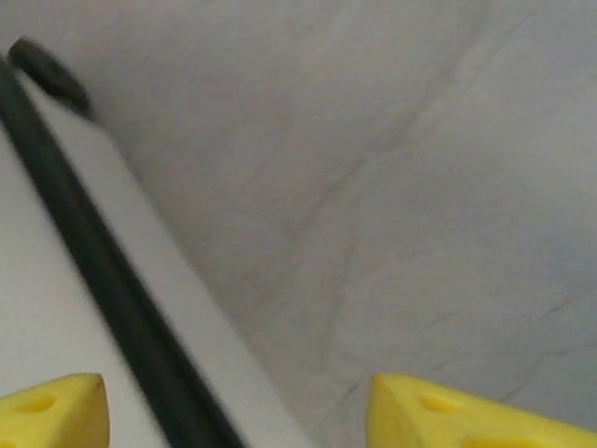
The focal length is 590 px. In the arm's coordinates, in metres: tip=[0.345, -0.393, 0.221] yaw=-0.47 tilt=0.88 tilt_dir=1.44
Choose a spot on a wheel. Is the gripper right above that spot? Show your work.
Wheel: pixel (47, 74)
Where the gripper would land: (403, 403)
Offset right in the image ~ -0.184 m
Offset up in the image ~ 0.189 m
Image right, in the arm's axes = (cos(yaw), sin(yaw)) = (cos(-0.47), sin(-0.47)) = (0.892, -0.453)
Image up, in the arm's axes = (-sin(yaw), cos(yaw)) = (0.453, 0.892)
Move = offset right * image right + offset up * image up = -0.184 * (0.892, -0.453) + 0.189 * (0.453, 0.892) = (-0.079, 0.252) m
Goal = tip + move = (0.345, -0.393) + (-0.079, 0.252) = (0.266, -0.141) m
Distance to move = sqrt((-0.079)**2 + 0.252**2) = 0.264 m
Lined up (within 0.02 m)? 0.264 >= 0.02, so no
